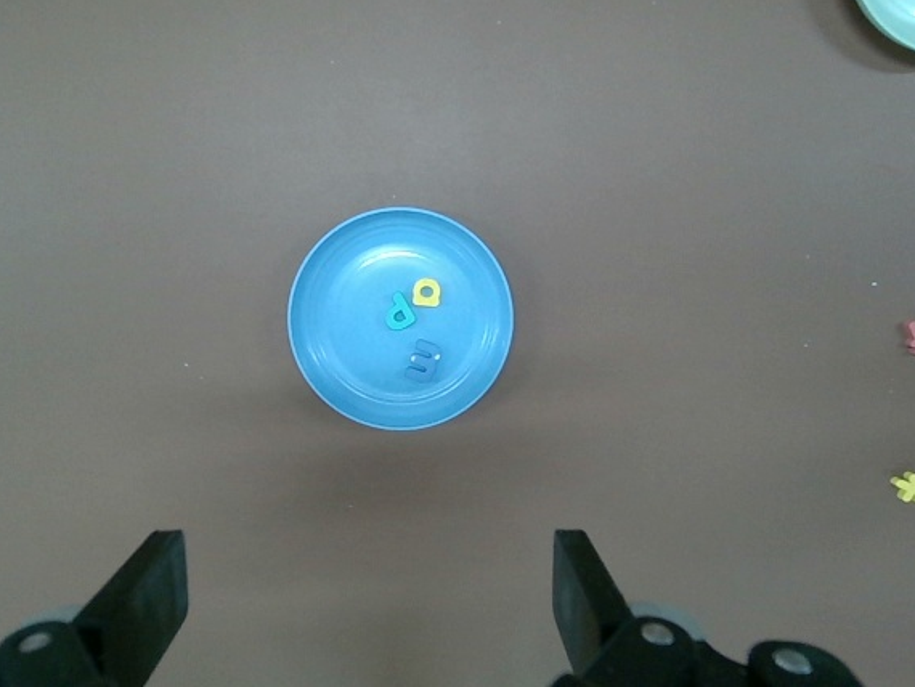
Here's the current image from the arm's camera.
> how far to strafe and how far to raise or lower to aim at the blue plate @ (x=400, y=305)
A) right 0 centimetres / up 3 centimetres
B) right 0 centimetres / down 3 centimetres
A
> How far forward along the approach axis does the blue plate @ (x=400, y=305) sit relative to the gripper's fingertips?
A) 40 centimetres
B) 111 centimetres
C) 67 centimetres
A
